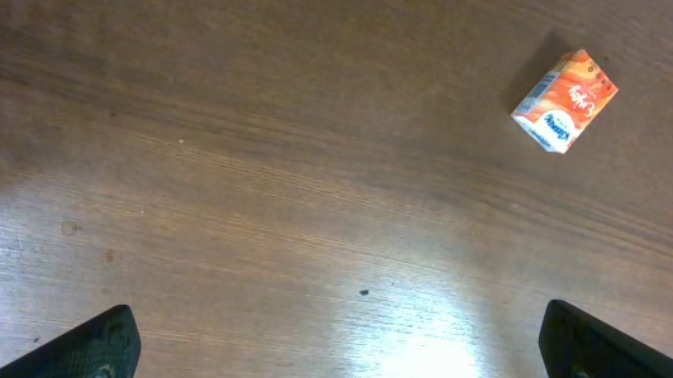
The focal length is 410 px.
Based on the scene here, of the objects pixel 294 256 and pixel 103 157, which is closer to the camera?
pixel 103 157

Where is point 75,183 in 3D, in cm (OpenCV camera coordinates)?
(-19.7, -0.4, 31.1)

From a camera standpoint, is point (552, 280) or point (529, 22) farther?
point (552, 280)

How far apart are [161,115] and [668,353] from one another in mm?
602

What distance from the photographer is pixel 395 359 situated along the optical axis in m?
0.402

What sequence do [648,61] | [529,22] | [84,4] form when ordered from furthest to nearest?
[648,61]
[529,22]
[84,4]

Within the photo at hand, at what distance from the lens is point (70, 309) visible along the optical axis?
330mm

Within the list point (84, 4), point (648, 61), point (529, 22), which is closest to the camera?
point (84, 4)

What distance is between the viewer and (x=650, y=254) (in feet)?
1.434

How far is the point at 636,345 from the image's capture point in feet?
0.228

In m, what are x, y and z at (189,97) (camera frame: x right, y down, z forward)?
(-0.112, -0.069, 0.313)

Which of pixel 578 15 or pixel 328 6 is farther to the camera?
pixel 578 15

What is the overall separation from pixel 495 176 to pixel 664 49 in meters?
0.209

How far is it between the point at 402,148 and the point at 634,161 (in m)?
0.249

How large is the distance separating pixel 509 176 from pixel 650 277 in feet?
0.734

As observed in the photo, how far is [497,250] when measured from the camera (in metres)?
0.397

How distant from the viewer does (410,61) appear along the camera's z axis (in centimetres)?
33.9

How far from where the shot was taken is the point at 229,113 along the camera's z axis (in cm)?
32.1

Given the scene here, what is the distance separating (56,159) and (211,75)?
130 millimetres

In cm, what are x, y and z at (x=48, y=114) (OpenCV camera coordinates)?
(-20.8, -5.4, 29.7)

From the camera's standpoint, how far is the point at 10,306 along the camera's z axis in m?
0.321

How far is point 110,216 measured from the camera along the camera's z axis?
1.052ft

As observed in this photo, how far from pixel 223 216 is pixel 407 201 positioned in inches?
6.28
